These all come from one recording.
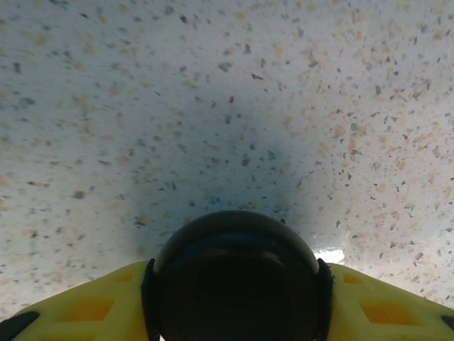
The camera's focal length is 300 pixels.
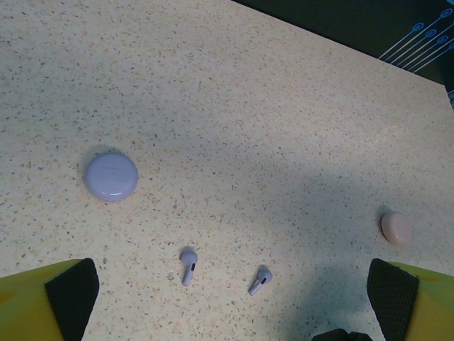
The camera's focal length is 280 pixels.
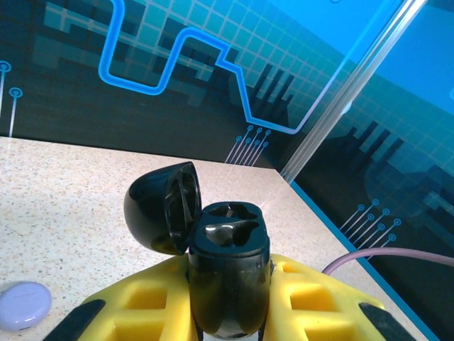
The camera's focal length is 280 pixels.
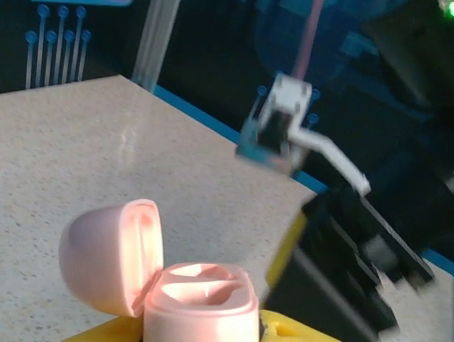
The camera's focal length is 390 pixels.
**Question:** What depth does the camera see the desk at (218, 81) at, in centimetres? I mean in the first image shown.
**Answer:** 10.6 cm.

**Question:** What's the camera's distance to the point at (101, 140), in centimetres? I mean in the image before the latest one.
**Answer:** 58.0 cm.

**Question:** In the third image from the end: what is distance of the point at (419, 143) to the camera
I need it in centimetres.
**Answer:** 54.6 cm.

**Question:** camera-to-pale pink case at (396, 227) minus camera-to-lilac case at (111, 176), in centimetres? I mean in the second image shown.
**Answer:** 13.9 cm.

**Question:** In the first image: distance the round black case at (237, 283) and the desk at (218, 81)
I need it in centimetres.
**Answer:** 6.8 cm.

